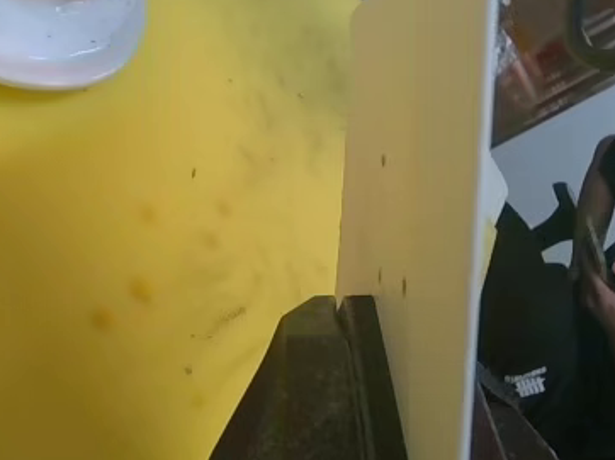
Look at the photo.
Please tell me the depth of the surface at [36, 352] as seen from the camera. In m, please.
0.13 m
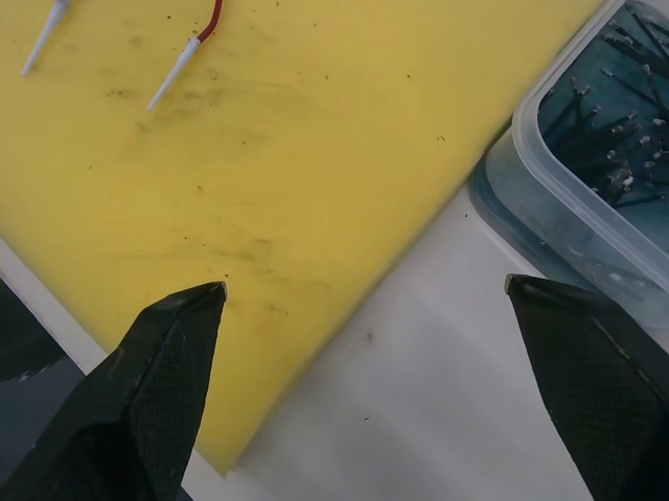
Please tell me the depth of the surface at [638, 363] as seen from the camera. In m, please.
0.06 m
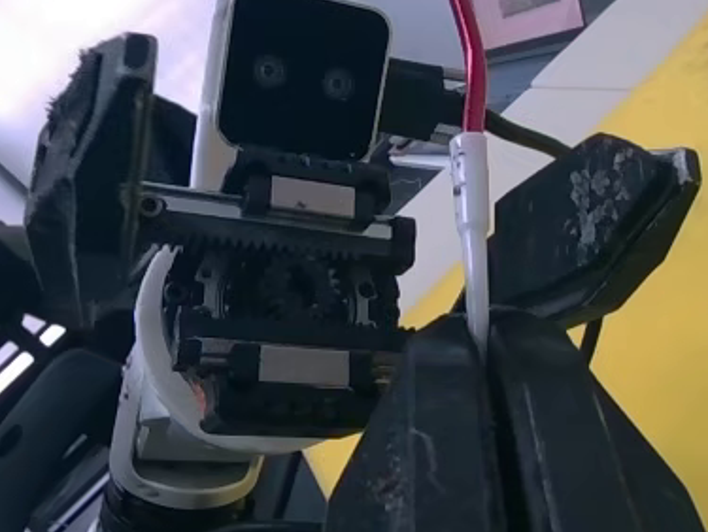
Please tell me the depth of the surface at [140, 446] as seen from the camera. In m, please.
0.29 m
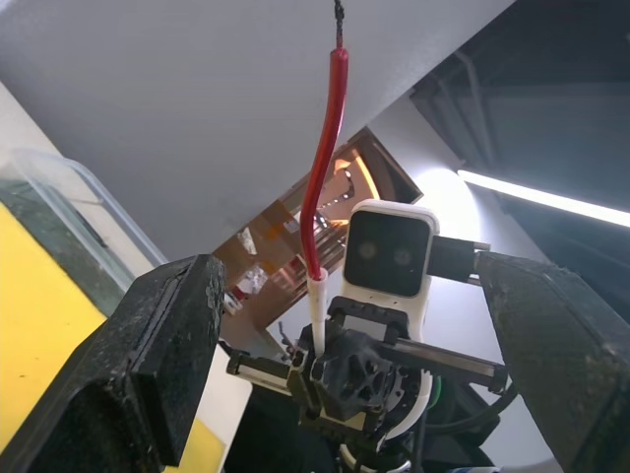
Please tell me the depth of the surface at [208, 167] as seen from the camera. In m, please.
0.82 m
